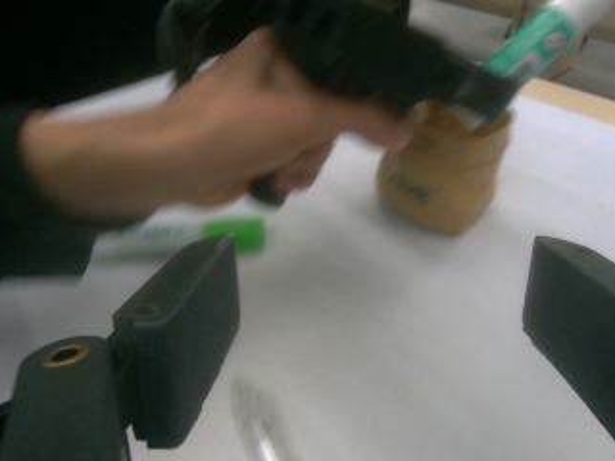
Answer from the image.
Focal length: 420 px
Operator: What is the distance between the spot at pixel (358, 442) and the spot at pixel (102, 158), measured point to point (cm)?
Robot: I'd say 16.7 centimetres.
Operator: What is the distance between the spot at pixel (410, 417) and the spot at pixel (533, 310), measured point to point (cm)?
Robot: I'd say 13.3 centimetres.
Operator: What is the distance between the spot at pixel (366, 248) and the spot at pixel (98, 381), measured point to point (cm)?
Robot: I'd say 23.3 centimetres.
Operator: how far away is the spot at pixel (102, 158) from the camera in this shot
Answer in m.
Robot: Around 0.174 metres.
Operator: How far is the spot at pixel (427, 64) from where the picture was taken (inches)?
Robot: The camera is 6.5 inches from the spot at pixel (427, 64).
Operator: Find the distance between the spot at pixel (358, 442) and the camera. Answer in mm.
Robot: The camera is 192 millimetres from the spot at pixel (358, 442).
